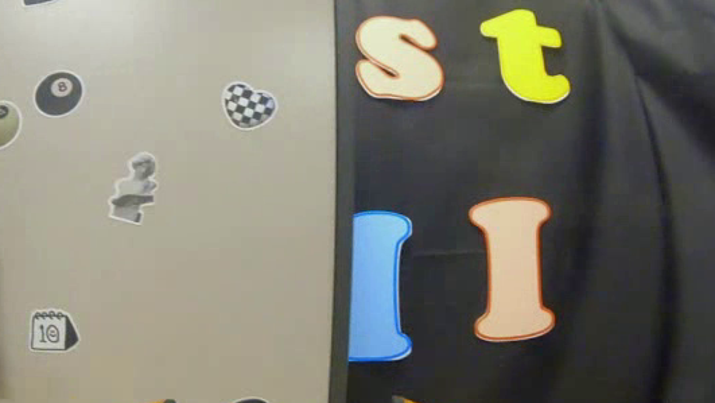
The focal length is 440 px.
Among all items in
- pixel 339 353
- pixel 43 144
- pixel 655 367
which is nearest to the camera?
pixel 43 144

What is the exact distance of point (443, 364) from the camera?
789 millimetres

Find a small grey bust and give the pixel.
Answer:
(133, 189)

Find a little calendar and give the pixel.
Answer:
(53, 329)

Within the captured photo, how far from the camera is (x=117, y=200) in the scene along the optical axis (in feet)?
0.965

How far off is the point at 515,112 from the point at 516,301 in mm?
440

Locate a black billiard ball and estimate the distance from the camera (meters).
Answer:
[58,95], 0.275 meters

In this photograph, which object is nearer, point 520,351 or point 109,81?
point 109,81

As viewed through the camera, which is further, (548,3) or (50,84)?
(548,3)

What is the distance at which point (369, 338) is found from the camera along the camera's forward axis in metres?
0.786

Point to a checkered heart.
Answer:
[249, 104]

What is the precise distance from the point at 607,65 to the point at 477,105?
376 mm

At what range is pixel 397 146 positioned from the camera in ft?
2.850

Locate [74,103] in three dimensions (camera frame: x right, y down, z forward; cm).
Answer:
(-21.2, -9.2, 28.1)

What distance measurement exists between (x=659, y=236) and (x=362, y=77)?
0.742 meters

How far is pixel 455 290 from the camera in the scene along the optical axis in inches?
32.15

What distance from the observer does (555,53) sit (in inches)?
35.66

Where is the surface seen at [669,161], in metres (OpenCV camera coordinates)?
(0.690, -0.115, 0.789)

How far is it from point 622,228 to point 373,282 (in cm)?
54.3

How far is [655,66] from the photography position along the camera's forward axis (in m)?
0.814

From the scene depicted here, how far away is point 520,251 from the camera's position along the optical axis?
827mm

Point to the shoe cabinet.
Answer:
[143, 258]
